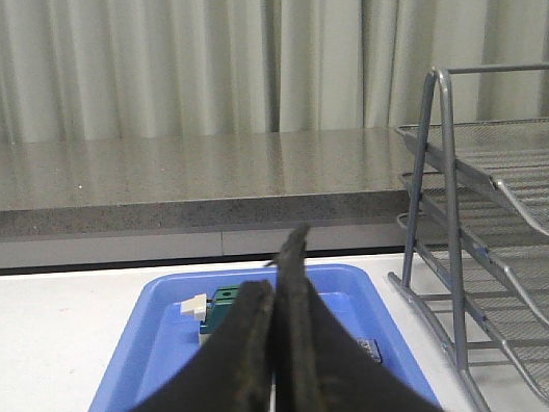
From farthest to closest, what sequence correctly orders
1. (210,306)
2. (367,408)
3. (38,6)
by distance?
(38,6)
(210,306)
(367,408)

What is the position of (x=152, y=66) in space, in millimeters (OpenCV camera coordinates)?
(-288, -329, 1197)

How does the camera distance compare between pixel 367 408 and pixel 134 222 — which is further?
pixel 134 222

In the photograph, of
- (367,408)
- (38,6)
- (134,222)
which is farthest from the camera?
(38,6)

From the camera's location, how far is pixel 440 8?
4.045 ft

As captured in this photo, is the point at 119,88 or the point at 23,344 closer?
the point at 23,344

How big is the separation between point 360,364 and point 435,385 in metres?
0.416

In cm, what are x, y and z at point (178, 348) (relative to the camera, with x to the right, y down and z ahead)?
(-9.7, 14.3, 52.1)

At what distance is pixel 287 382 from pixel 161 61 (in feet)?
3.994

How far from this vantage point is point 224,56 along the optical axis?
1232 mm

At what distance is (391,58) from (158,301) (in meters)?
0.897

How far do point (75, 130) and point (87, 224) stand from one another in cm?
65.4

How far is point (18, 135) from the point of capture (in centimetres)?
126.3

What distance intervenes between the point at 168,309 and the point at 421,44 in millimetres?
958

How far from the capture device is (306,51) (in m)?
1.242

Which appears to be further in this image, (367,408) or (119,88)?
(119,88)

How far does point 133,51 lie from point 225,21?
0.228 m

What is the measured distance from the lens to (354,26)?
47.29 inches

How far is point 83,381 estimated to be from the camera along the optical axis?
48.1cm

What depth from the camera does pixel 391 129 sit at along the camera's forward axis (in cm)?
121.9

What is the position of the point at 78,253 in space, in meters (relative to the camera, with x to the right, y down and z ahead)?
(-0.278, 0.067, 0.729)

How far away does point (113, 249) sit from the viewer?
2.395ft

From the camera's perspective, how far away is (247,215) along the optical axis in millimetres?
719
